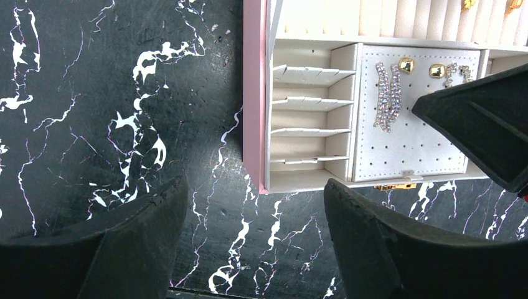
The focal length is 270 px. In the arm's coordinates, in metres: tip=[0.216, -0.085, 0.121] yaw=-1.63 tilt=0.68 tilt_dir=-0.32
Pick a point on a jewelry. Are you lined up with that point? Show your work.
Jewelry: pixel (464, 68)
Going straight down, the gripper lands at: (232, 144)
Gap right in the image ≈ 0.166 m
Gap up in the image ≈ 0.067 m
Image right, in the arm's axes = (cos(yaw), sin(yaw)) = (cos(-1.63), sin(-1.63)) = (-0.059, -0.998)
Image up, in the arm's axes = (-sin(yaw), cos(yaw)) = (0.998, -0.059)
Move = gap right * image right + gap up * image up = 0.166 * (-0.059, -0.998) + 0.067 * (0.998, -0.059) = (0.057, -0.170) m
Goal = tip + move = (0.216, -0.085) + (0.057, -0.170) = (0.273, -0.255) m
Distance to move = sqrt(0.057^2 + (-0.170)^2) = 0.179 m
Lined up (within 0.02 m)? 0.179 >= 0.02, so no
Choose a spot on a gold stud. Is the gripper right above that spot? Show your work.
Gold stud: pixel (406, 61)
Going straight down, the gripper lands at: (232, 144)
Gap right in the image ≈ 0.115 m
Gap up in the image ≈ 0.070 m
Image right, in the arm's axes = (cos(yaw), sin(yaw)) = (cos(-1.63), sin(-1.63)) = (-0.059, -0.998)
Image up, in the arm's axes = (-sin(yaw), cos(yaw)) = (0.998, -0.059)
Move = gap right * image right + gap up * image up = 0.115 * (-0.059, -0.998) + 0.070 * (0.998, -0.059) = (0.063, -0.119) m
Goal = tip + move = (0.216, -0.085) + (0.063, -0.119) = (0.279, -0.204) m
Distance to move = sqrt(0.063^2 + (-0.119)^2) = 0.135 m
Lined up (within 0.02 m)? 0.135 >= 0.02, so no
